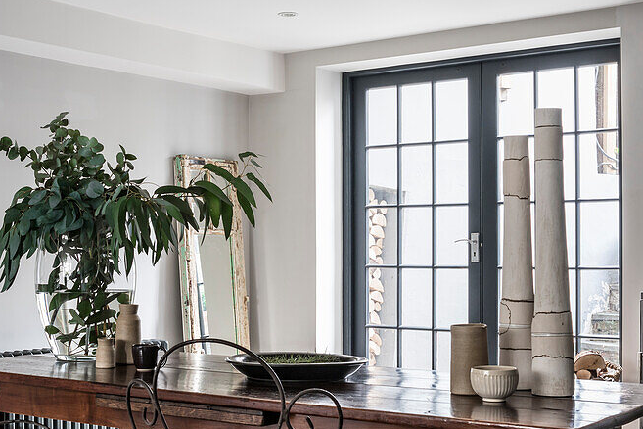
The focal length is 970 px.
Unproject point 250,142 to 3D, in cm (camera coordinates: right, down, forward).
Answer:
(-52, -52, 712)

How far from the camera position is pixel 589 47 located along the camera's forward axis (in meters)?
6.05

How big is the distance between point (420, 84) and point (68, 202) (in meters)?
3.93

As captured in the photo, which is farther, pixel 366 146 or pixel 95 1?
pixel 366 146

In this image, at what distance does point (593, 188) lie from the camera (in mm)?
6004

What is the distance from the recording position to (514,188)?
8.71ft

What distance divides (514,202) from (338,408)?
785 mm

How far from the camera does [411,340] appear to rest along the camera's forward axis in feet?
22.0

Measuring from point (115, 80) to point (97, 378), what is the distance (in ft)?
11.2

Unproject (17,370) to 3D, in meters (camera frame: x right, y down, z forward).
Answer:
(-1.04, 0.53, 3.24)

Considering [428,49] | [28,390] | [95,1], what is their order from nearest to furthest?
[28,390] → [95,1] → [428,49]

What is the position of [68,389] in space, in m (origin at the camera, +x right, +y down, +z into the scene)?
(-0.81, 0.56, 3.06)

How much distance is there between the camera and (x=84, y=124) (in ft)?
19.3

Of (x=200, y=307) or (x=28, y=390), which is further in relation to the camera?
(x=200, y=307)

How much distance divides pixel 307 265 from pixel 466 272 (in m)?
1.09

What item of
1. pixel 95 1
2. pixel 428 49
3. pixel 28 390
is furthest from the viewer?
pixel 428 49

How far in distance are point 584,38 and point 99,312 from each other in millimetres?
3742

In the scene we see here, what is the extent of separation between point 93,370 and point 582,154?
3778mm

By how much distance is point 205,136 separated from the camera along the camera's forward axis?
675 cm

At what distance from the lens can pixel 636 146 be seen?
18.2 ft

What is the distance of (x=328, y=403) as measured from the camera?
8.16ft

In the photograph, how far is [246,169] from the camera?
698 centimetres

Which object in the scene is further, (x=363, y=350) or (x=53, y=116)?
(x=363, y=350)
